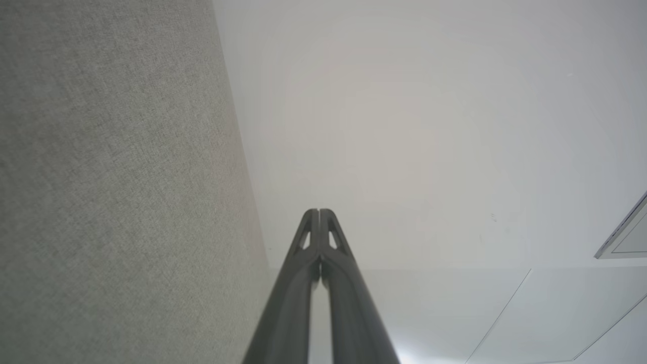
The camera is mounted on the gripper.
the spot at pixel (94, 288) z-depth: 13.7 cm
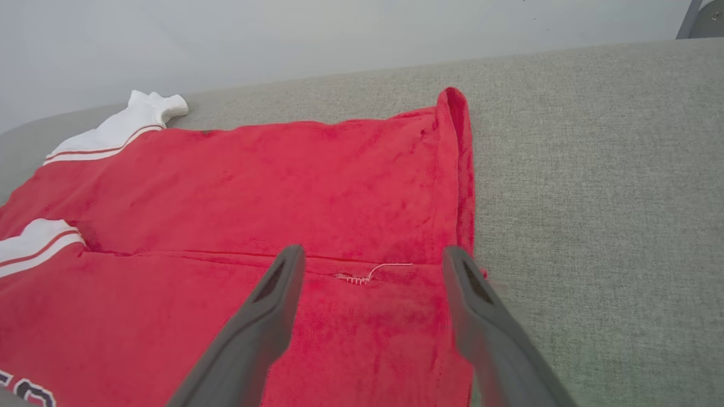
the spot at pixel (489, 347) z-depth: 7.3 cm
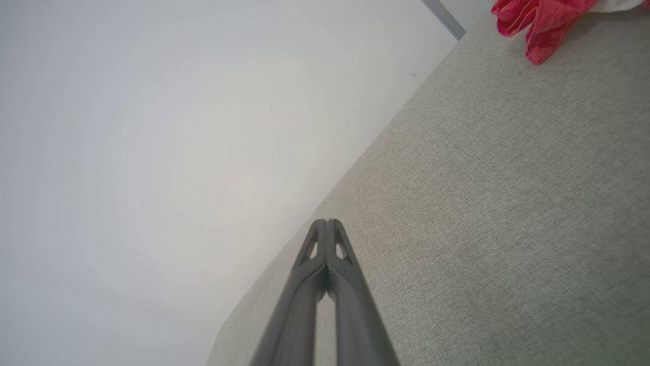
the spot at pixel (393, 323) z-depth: 19.9 cm
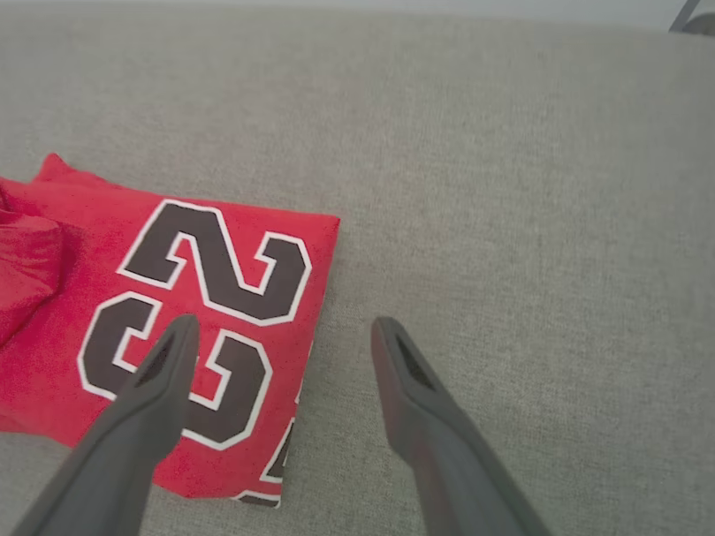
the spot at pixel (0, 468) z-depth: 18.5 cm
